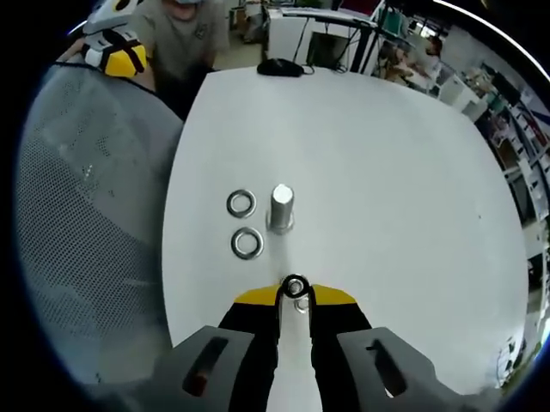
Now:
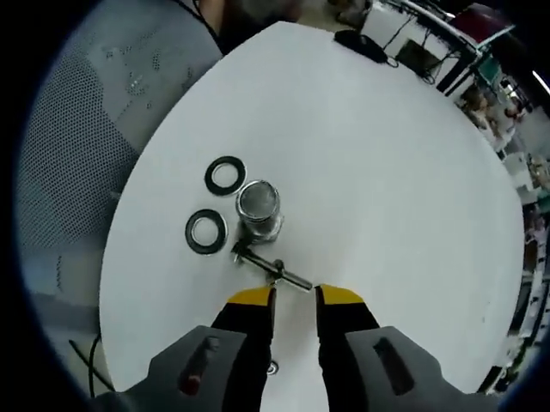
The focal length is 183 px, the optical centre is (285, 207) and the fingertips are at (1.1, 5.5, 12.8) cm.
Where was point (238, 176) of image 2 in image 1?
[250, 200]
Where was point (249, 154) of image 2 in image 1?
[248, 180]
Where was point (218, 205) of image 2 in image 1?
[247, 224]
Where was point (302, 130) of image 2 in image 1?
[273, 152]
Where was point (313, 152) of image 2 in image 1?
[287, 162]
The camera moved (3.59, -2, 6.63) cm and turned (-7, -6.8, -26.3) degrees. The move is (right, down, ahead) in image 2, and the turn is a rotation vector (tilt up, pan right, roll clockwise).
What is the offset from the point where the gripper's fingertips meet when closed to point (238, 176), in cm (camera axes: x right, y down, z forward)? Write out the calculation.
Same point in image 1: (250, 200)
Lens distortion: small
With the camera's turn undone = (250, 200) rotated by (7, 6.8, 26.3) degrees = (283, 168)
Parallax in x = 283 - 238 = 45 px
Pixels from centre = 283 - 285 = -2 px
Depth = (focal length * move right - pixels from centre * move ahead) / parallax = (183 * 3.59 - (-2) * 6.63) / 45 = (656.97 - (-13.26)) / 45 = 670.23 / 45 = 14.9 cm
Right of the camera = (x - centre x) * depth / focal length = (238 - 285) * 14.9 / 183 = -3.8 cm
Down from the camera = (y - centre y) * depth / focal length = (176 - 207) * 14.9 / 183 = -2.5 cm
From the fingertips = (right, down, depth) - fingertips = (-3.8, -2.5, 14.9) - (1.1, 5.5, 12.8) = (-4.9, -8.0, 2.1) cm
Is that point where the fingertips would close? no
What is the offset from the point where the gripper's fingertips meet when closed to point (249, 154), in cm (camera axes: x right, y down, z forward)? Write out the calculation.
Same point in image 1: (248, 180)
Lens distortion: small
With the camera's turn undone = (248, 180) rotated by (7, 6.8, 26.3) degrees = (290, 149)
Parallax in x = 290 - 249 = 41 px
Pixels from centre = 290 - 285 = 5 px
Depth = (focal length * move right - pixels from centre * move ahead) / parallax = (183 * 3.59 - 5 * 6.63) / 41 = (656.97 - 33.15) / 41 = 623.82 / 41 = 15.2 cm
Right of the camera = (x - centre x) * depth / focal length = (249 - 285) * 15.2 / 183 = -3.0 cm
Down from the camera = (y - centre y) * depth / focal length = (154 - 207) * 15.2 / 183 = -4.4 cm
From the fingertips = (right, down, depth) - fingertips = (-3.0, -4.4, 15.2) - (1.1, 5.5, 12.8) = (-4.1, -9.9, 2.4) cm
Is that point where the fingertips would close? no
